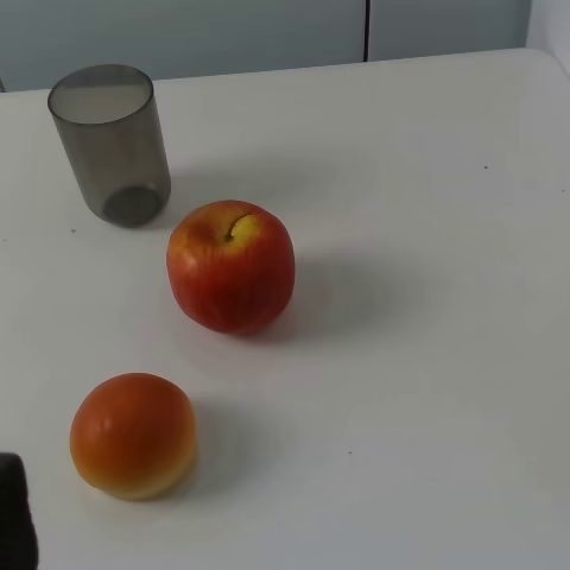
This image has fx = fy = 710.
Which way to the cup at (101, 106) from the tool tip, left or right? left
Determine how far the end effector tips are from the apple at (230, 260). (in inches) 11.5
how far is the round fruit at (133, 428) off the gripper centerline, left or right? (in inches) left 3.1
tcp to the cup at (101, 106) along the approach axis, how far
(in inches) 16.2
